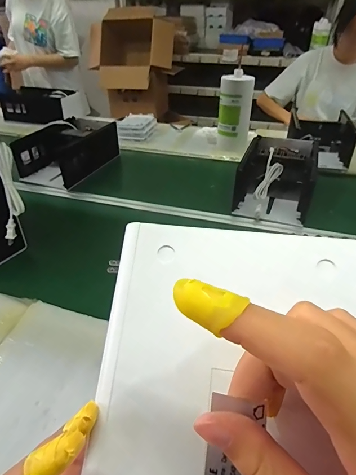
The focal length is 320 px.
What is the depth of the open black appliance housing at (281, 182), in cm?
100.1
